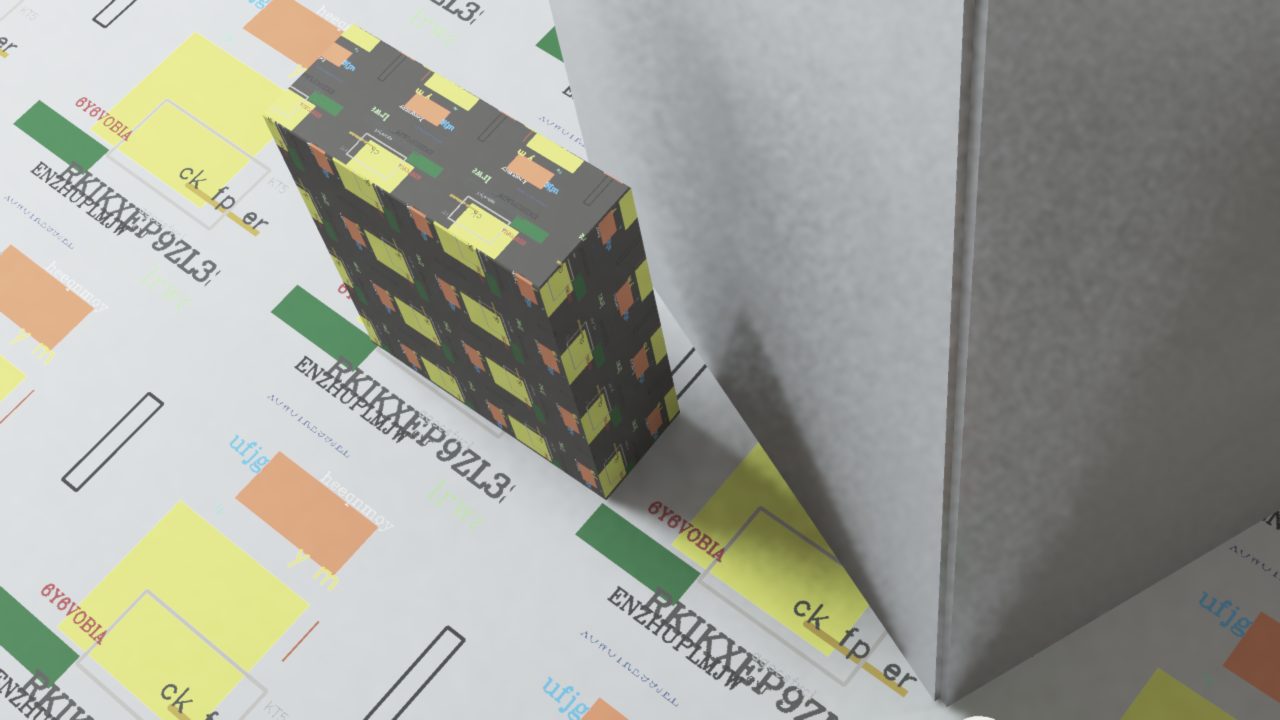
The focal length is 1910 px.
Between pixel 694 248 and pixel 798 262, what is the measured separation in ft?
0.567

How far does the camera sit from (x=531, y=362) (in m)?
0.924

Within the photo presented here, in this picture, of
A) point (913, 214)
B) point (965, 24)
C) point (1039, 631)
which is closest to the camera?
point (965, 24)

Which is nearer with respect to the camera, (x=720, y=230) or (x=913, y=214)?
(x=913, y=214)

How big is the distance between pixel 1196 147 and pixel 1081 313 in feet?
0.258

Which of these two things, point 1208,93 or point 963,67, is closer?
point 963,67

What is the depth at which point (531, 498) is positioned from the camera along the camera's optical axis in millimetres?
1032

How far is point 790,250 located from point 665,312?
1.034 ft

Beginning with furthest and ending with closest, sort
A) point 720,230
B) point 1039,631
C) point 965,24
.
point 1039,631, point 720,230, point 965,24

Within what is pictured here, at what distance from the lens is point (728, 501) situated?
40.04 inches

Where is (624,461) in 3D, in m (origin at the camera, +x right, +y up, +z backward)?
(-0.008, -0.054, -1.017)

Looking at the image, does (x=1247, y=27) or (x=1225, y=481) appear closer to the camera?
(x=1247, y=27)

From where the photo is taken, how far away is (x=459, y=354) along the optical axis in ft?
3.265

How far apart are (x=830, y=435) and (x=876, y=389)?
0.116 metres

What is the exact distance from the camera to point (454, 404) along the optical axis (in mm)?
1066

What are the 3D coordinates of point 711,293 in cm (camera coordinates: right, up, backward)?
(3.6, 3.3, -95.0)

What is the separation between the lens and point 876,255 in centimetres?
66.4

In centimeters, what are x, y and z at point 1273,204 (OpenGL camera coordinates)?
(22.3, 5.5, -67.2)

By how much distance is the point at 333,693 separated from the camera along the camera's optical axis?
0.991 m

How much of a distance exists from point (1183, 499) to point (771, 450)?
22.3 centimetres

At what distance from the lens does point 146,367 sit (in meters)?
1.103

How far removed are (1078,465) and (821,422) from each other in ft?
0.443

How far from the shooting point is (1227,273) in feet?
2.293
